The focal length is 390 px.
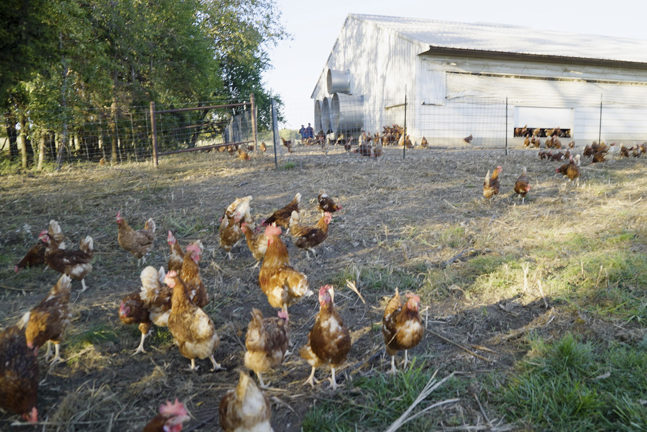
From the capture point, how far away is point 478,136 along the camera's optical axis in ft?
51.6

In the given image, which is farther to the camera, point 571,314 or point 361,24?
point 361,24

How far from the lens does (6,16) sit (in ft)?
16.7

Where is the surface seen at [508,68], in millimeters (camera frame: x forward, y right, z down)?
(15836, 7591, -6050)

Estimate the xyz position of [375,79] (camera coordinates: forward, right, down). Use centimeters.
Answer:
(1845, 247, -653)

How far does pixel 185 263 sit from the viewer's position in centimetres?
361

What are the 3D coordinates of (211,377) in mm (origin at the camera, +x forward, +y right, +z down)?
(2797, -815, 1172)

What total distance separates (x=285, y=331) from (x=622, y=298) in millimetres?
2768

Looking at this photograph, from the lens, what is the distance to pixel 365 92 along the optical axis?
19.7 m

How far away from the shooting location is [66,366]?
2.92 meters

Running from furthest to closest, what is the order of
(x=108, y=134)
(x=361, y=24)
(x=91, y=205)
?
(x=361, y=24)
(x=108, y=134)
(x=91, y=205)

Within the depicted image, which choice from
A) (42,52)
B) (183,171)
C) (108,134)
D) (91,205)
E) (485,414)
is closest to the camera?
(485,414)

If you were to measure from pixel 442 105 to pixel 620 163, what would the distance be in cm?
640

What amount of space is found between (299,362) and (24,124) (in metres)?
12.2

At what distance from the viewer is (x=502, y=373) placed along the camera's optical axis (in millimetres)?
2588

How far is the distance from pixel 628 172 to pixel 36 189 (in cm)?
1345

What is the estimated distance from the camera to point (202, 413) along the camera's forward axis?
2447 mm

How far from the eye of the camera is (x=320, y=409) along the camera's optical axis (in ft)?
7.89

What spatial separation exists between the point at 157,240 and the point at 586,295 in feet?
16.9

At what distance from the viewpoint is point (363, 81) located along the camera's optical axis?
19688mm

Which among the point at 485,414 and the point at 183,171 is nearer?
the point at 485,414

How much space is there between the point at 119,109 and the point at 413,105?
11043mm

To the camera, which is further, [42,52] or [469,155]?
[469,155]
